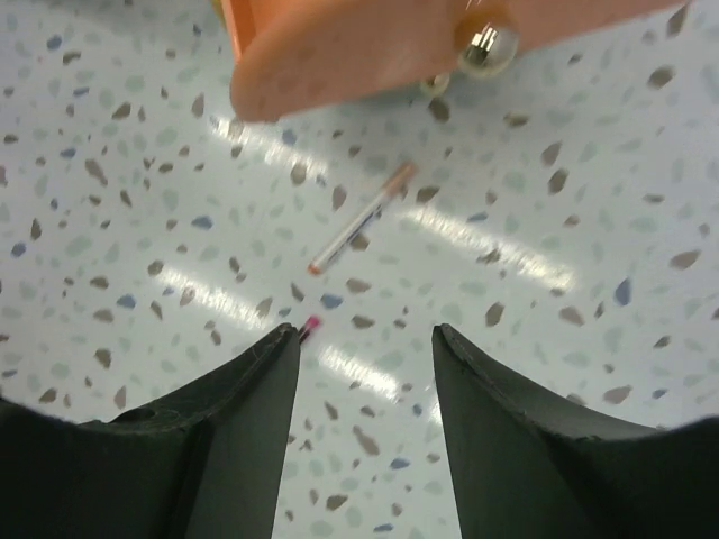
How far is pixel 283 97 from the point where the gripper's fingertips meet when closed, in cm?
10.8

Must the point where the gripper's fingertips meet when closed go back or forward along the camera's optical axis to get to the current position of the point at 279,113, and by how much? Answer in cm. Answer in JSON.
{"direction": "forward", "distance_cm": 5.4}

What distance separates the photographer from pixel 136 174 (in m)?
0.400

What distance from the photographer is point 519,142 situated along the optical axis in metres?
0.360

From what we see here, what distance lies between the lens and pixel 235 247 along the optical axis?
0.390m

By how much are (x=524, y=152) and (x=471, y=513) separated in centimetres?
32.2

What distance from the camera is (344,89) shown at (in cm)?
19.4

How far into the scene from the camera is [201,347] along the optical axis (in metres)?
0.394

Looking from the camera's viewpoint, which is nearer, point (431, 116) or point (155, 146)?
point (431, 116)

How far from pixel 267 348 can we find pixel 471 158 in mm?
298

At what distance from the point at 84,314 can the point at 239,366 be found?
386 millimetres

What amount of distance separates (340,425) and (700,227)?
1.091 feet

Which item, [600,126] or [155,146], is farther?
[155,146]

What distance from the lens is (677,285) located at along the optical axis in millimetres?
347

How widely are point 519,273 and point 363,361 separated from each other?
0.489ft

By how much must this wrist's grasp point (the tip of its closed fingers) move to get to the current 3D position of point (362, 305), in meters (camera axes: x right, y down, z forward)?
(-0.004, 0.007, 0.228)

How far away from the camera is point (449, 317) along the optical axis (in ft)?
1.208

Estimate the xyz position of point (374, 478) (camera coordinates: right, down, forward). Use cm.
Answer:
(0.5, 17.4, 37.7)

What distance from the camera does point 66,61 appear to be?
1.335 ft

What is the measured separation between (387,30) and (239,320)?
11.47 inches

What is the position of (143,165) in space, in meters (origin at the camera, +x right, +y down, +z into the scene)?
(-0.205, -0.101, 0.399)

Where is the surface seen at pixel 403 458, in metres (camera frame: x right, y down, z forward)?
(0.030, 0.155, 0.374)

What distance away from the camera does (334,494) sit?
0.381m

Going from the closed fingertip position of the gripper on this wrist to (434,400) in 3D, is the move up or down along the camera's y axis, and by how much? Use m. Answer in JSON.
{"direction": "down", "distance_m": 0.086}
